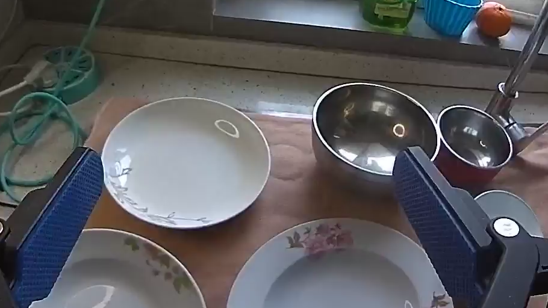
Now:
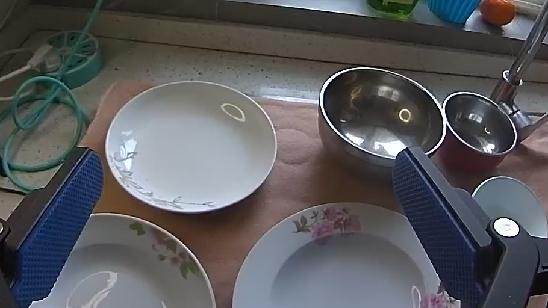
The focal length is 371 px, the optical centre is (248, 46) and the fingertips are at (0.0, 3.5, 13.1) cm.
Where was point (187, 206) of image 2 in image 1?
[181, 222]
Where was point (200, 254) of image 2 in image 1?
[194, 269]
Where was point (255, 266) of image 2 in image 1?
[247, 281]
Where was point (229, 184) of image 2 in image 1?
[222, 200]
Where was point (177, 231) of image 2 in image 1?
[171, 247]
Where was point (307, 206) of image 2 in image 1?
[300, 221]
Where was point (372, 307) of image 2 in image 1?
out of view
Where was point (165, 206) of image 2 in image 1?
[160, 221]
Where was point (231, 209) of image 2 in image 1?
[225, 225]
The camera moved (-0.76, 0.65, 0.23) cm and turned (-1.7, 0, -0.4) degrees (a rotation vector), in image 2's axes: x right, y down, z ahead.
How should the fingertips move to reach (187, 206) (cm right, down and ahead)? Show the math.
Same point in image 1: (181, 222)
Lens distortion: too large to triangulate
Depth ~ 32.0 cm
Right of the camera ~ -5.6 cm
Down from the camera ~ 15.0 cm
Offset = (right, down, depth) - fingertips = (-5.6, 15.0, 32.0) - (0.0, 3.5, 13.1) = (-5.6, 11.5, 18.9) cm
Between the fingers? no
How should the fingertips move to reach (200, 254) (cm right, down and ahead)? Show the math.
Same point in image 1: (194, 269)
Lens distortion: too large to triangulate
Depth ~ 30.0 cm
Right of the camera ~ -4.3 cm
Down from the camera ~ 19.1 cm
Offset = (right, down, depth) - fingertips = (-4.3, 19.1, 30.0) - (0.0, 3.5, 13.1) = (-4.3, 15.6, 16.9) cm
Between the fingers? no
